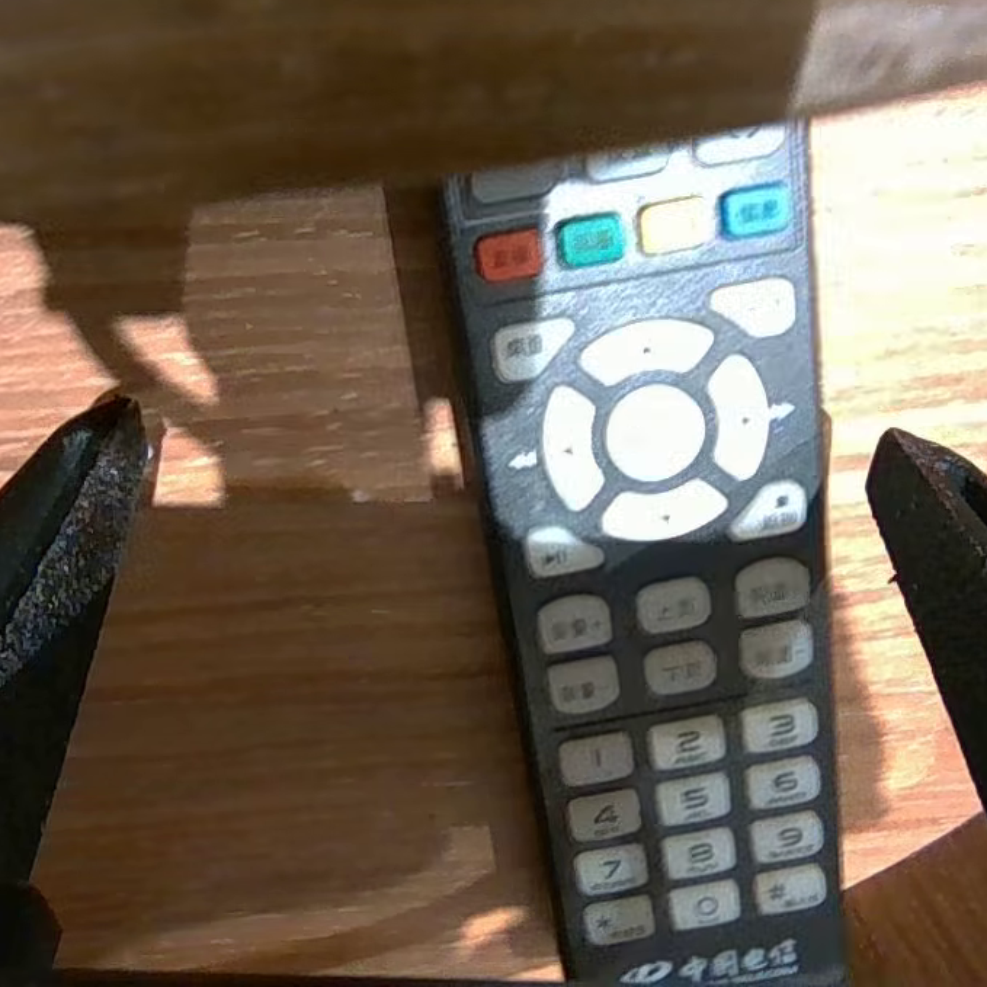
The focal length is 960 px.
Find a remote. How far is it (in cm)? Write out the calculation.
Location: (646, 444)
Edge pixels: (496, 575), (824, 552)
Size in the image = √((824 - 496)² + (575 - 552)²) = 329 px
Actual size ≈ 4.7 cm
Depth = focal length · actual size / size in the image = 960 · 4.7 / 329 = 13.7 cm
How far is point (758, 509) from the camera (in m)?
0.14
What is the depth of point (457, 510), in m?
0.15
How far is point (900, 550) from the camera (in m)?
0.11
